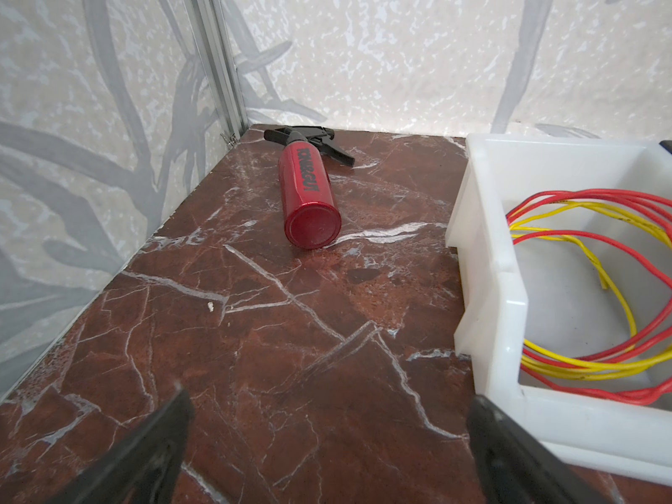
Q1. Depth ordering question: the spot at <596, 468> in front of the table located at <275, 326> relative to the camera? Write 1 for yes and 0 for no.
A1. 1

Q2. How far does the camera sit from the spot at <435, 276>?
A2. 22.8 cm

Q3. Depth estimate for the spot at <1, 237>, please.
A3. 21.2 cm

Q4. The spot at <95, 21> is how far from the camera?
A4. 25.5 cm

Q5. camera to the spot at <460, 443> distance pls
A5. 15.5 cm

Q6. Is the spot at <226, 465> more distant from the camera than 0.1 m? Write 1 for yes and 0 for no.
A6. 1

